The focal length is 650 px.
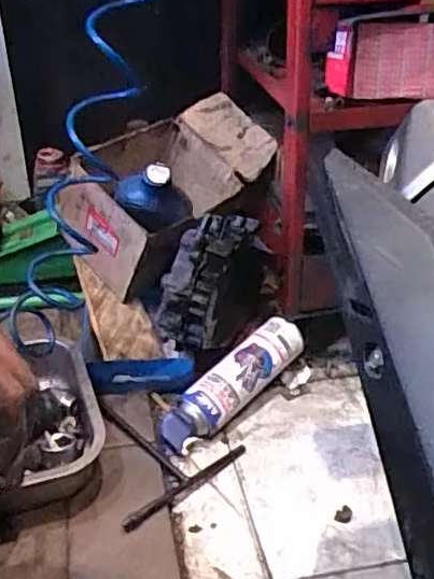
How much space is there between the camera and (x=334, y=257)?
0.433 meters

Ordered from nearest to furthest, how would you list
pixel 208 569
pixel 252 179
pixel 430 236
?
1. pixel 430 236
2. pixel 208 569
3. pixel 252 179

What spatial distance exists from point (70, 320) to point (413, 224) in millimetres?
747

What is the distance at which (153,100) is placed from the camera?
1.278 m

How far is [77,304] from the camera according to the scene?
3.461 ft

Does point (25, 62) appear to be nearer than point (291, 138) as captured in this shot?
No

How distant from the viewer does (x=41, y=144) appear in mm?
1210

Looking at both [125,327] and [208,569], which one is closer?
[208,569]

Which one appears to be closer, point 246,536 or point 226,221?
point 246,536

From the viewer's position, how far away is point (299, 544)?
2.425 feet

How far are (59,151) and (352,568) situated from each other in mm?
839

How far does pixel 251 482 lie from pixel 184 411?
12.0 cm

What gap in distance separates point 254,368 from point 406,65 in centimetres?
43.2

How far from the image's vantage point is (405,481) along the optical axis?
1.218 feet

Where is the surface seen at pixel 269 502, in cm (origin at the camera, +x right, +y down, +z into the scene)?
(6.2, 25.3, 78.7)

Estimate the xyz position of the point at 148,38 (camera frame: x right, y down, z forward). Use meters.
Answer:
(-0.130, -0.473, 1.212)

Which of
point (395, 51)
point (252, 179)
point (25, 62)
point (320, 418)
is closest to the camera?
point (395, 51)

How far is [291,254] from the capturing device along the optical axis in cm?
89.1

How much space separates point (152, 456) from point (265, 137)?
520 millimetres

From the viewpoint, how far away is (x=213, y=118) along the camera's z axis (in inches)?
40.69

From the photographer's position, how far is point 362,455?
846 mm

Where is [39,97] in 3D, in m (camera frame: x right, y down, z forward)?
(-0.327, -0.354, 1.178)

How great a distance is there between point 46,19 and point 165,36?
0.717 ft
